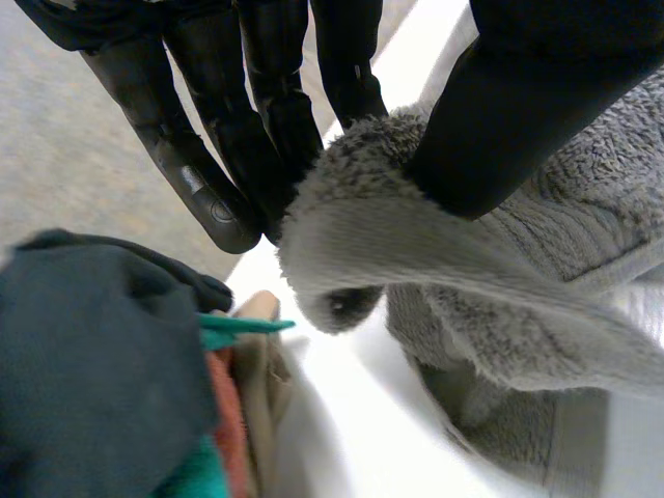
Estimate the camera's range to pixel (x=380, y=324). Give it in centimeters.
30.5

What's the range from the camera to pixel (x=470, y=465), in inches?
8.1

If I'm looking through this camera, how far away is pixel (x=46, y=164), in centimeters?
47.8

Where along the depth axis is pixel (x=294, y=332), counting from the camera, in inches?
14.6

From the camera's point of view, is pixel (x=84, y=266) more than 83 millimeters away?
yes

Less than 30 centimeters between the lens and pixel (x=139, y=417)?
yes

